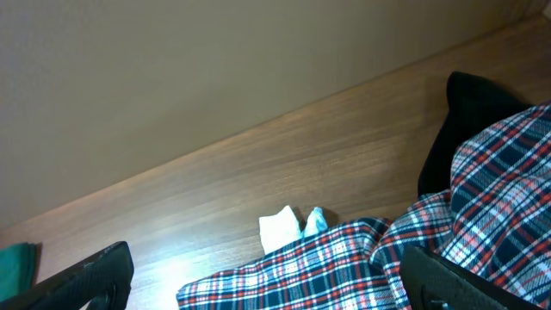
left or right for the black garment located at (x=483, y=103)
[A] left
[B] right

[B] right

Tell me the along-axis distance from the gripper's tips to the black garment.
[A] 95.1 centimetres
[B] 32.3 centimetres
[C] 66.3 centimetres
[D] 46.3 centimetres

[B] 32.3 centimetres

